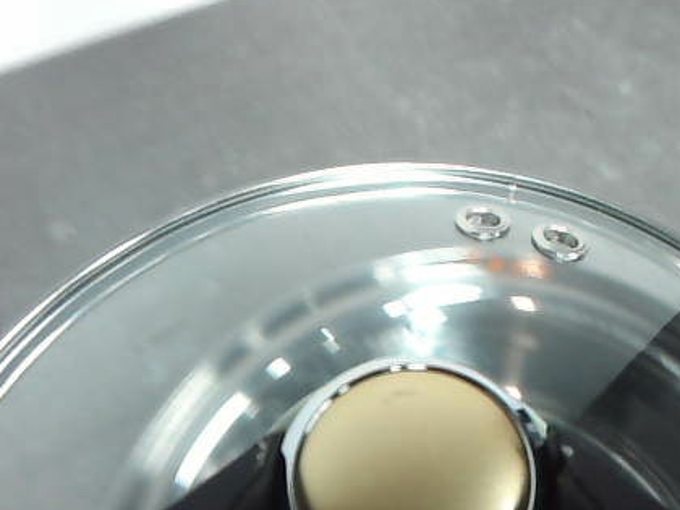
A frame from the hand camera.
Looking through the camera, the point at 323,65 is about 0.602 meters away.
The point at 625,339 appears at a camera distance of 0.167 meters.
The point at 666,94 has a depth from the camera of 0.535 meters.
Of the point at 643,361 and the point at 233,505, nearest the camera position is the point at 233,505.
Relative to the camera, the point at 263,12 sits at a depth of 0.659 meters.
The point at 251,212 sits 0.195 meters from the camera.
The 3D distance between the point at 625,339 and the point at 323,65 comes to 0.473 meters.
